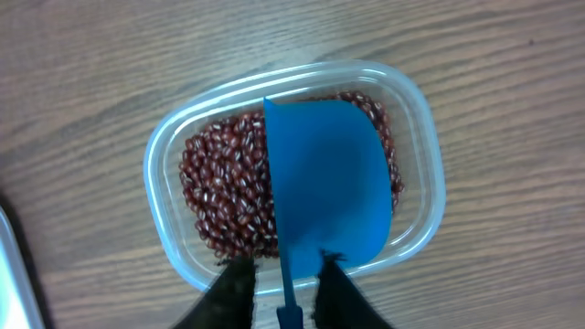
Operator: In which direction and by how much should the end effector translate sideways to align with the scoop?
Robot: It comes to 1.6cm right.
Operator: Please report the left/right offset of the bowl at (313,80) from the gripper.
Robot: Something like 1.2cm right.
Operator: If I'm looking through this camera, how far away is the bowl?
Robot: I'd estimate 15.9cm.
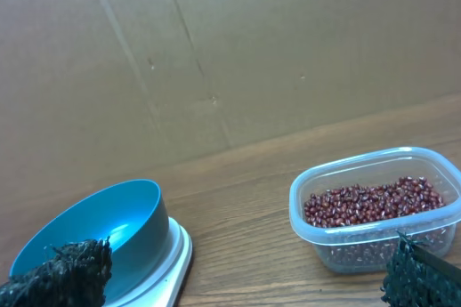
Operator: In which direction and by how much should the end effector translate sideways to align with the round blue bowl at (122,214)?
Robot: It comes to 18.6cm left.
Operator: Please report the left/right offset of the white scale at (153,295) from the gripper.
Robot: Something like 10.9cm left.
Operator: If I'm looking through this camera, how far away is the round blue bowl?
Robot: I'd estimate 40.5cm.
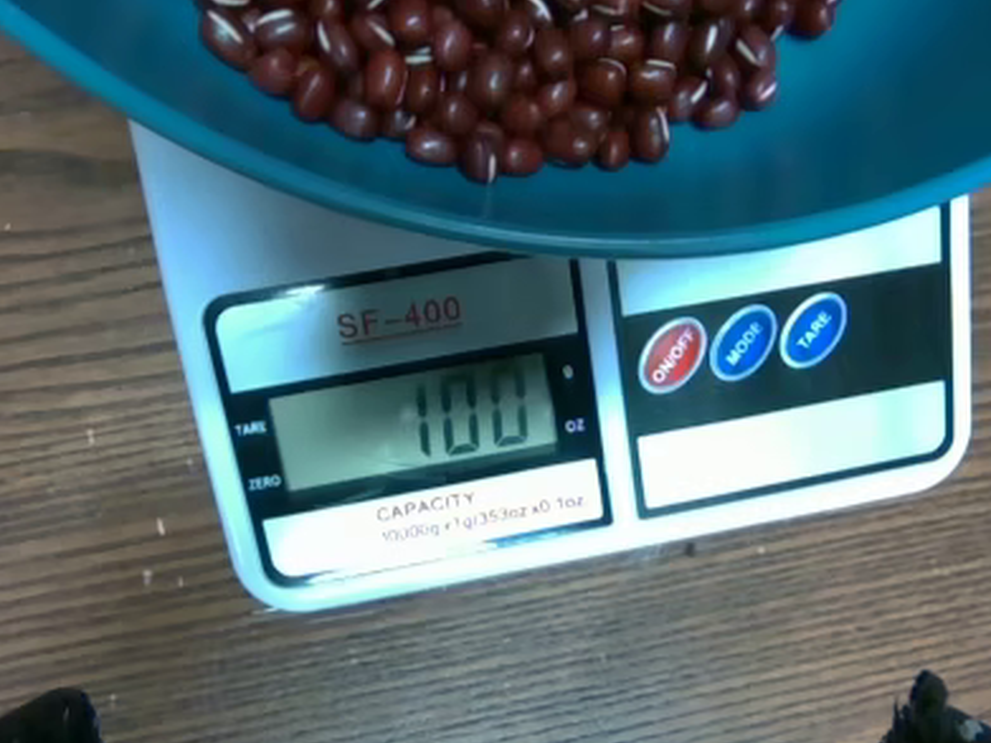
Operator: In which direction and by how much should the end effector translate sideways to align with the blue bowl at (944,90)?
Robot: It comes to 5.4cm right.
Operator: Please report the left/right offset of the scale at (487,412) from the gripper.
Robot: Something like 0.3cm left.
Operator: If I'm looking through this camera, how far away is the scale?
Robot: I'd estimate 15.7cm.
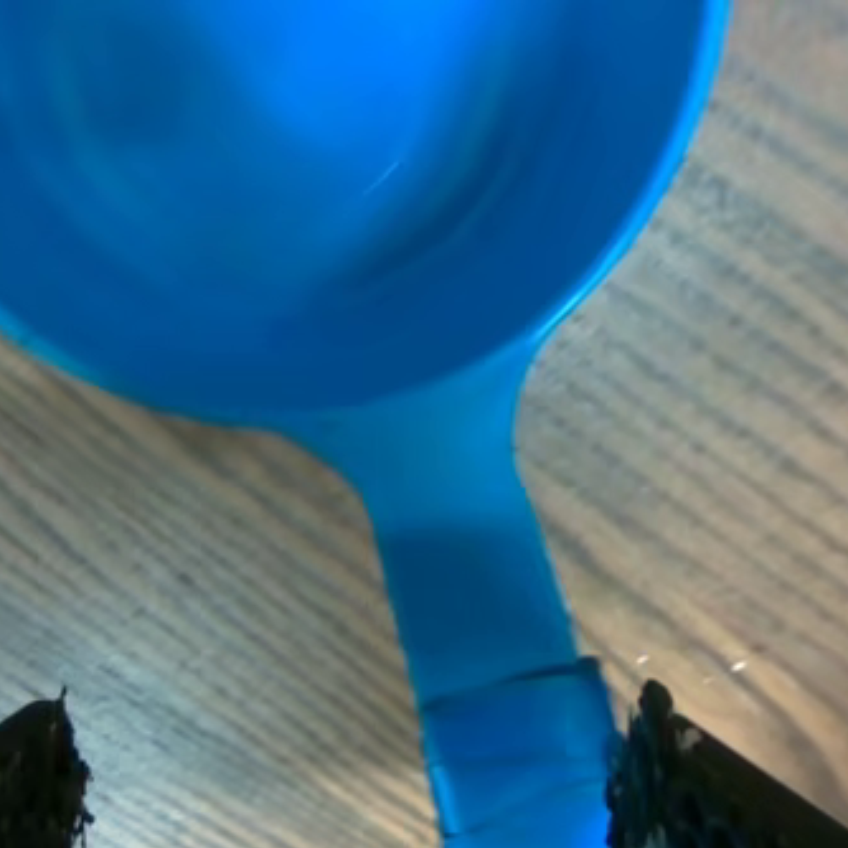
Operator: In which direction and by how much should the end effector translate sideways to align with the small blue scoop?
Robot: It comes to 1.2cm left.
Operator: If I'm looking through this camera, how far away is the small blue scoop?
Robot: I'd estimate 12.5cm.
